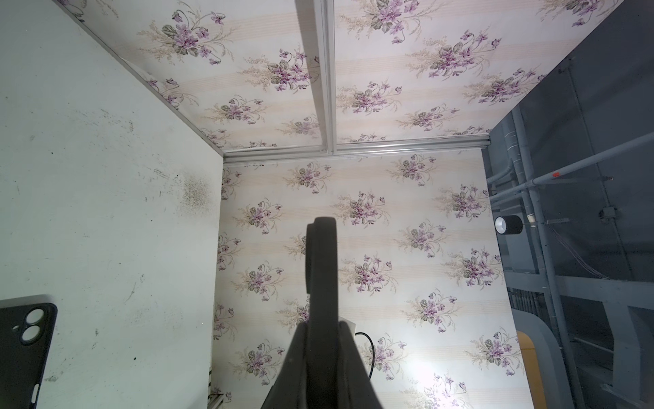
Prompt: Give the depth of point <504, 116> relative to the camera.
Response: 72.9 cm

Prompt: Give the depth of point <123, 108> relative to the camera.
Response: 41.9 cm

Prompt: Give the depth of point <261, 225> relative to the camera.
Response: 83.2 cm

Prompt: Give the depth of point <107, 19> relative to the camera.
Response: 38.3 cm

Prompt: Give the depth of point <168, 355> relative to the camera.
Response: 50.2 cm

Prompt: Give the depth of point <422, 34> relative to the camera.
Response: 46.9 cm

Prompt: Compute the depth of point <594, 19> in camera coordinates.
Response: 45.4 cm

